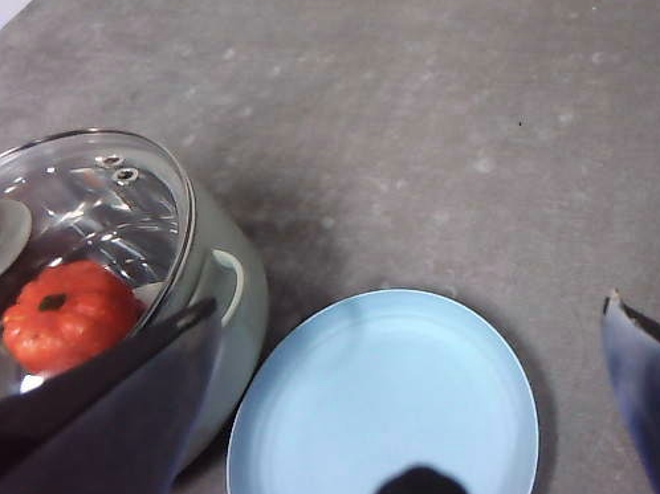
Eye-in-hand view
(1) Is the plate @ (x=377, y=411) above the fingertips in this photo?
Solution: no
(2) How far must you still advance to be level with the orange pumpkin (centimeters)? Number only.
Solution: 21.4
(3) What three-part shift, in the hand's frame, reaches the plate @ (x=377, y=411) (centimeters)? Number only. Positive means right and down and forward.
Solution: -2.3, +20.9, +21.0
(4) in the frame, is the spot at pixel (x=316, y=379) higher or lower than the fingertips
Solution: lower
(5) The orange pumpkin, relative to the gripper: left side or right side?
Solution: left
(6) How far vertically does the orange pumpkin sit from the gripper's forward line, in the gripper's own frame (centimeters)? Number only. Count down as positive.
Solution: +13.5
